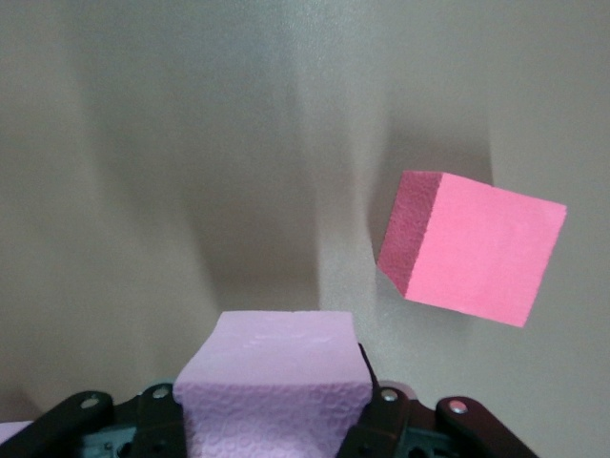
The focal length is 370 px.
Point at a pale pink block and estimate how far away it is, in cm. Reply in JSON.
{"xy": [276, 385], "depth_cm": 10.7}
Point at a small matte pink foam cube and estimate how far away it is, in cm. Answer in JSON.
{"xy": [467, 248], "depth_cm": 16.3}
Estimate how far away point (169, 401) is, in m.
0.110
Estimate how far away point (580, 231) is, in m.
0.226
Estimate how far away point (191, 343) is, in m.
0.232
